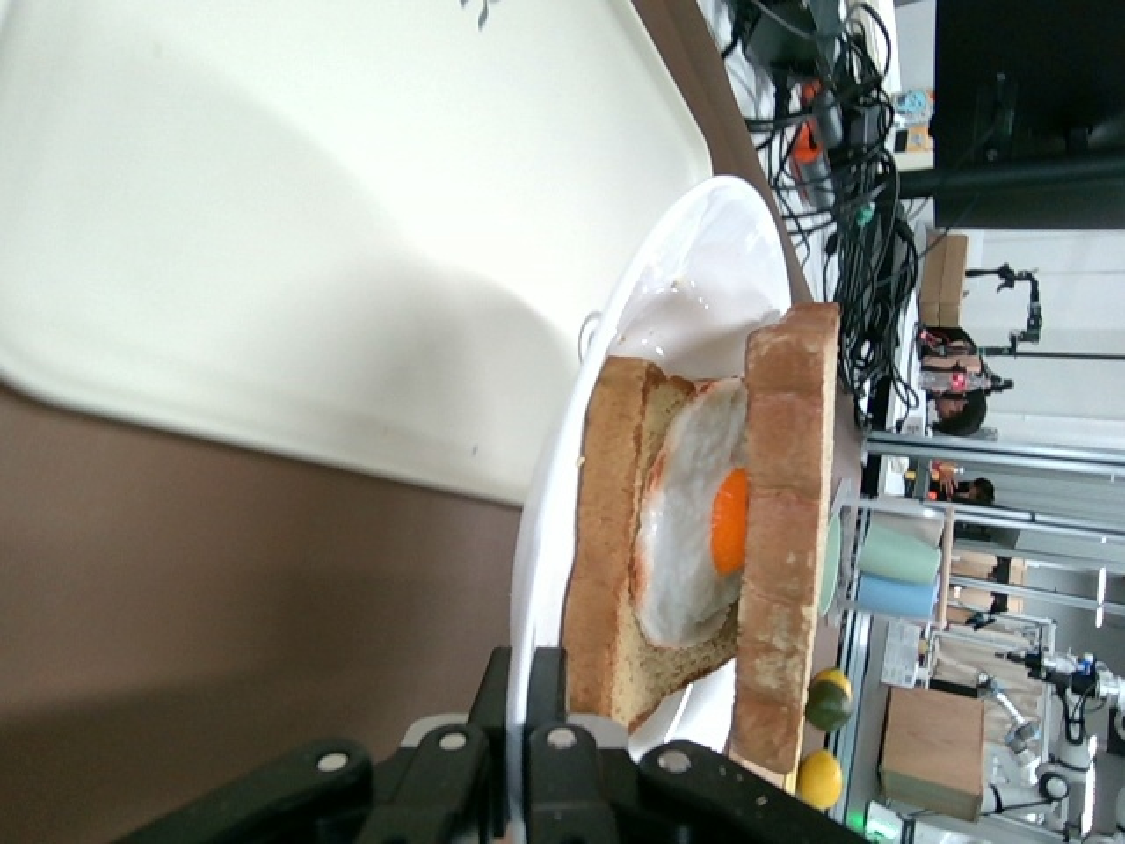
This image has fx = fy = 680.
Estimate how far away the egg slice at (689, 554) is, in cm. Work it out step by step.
Real size ≈ 6.9 cm
Endpoints: (689, 401), (689, 644)
Apparent size = 644 − 401 = 243 px
Distance from the camera = focal length × real size ÷ apparent size = 680 × 6.9 ÷ 243 = 19.3 cm
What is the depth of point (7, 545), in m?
0.148
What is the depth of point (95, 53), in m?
0.154
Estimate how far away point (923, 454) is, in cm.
134.1
